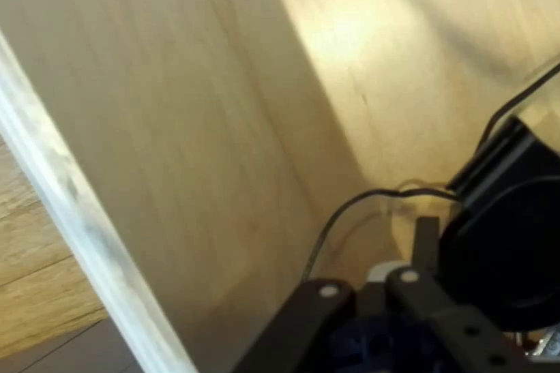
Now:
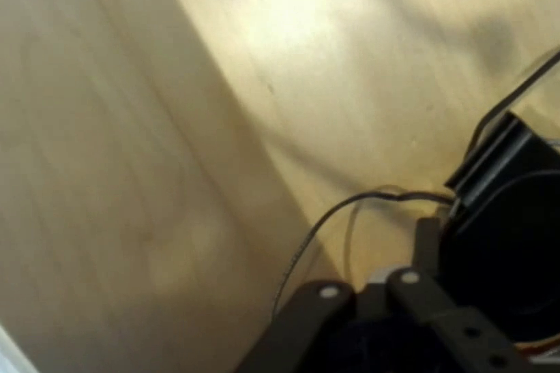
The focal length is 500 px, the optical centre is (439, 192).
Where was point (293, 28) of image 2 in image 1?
[391, 45]
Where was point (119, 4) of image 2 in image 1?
[234, 17]
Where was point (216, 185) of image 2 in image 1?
[305, 186]
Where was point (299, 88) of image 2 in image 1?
[391, 101]
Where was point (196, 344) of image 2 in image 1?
hidden
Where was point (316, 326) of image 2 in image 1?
on the gripper
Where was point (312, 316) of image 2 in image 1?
on the gripper
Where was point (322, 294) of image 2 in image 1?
on the gripper
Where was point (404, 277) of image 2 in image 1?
on the gripper
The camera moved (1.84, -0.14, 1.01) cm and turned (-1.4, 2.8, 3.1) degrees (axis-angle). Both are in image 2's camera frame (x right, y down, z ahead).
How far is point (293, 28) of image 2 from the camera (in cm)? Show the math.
Same point in image 1: (391, 45)
Lens distortion: small
With the camera's turn undone = (391, 45) rotated by (1.4, -2.8, -3.1) degrees = (357, 34)
Parallax in x = 357 - 293 = 64 px
Pixels from centre = 357 - 439 = -82 px
Depth = (focal length * move right - pixels from centre * move ahead) / parallax = (500 * 1.84 - (-82) * 1.01) / 64 = (920 - (-82.82)) / 64 = 1002.82 / 64 = 15.7 cm
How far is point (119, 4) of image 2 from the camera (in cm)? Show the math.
Same point in image 1: (234, 17)
Lens distortion: small
With the camera's turn undone = (234, 17) rotated by (1.4, -2.8, -3.1) degrees = (193, 12)
Parallax in x = 193 - 119 = 74 px
Pixels from centre = 193 - 439 = -246 px
Depth = (focal length * move right - pixels from centre * move ahead) / parallax = (500 * 1.84 - (-246) * 1.01) / 74 = (920 - (-248.46)) / 74 = 1168.46 / 74 = 15.8 cm
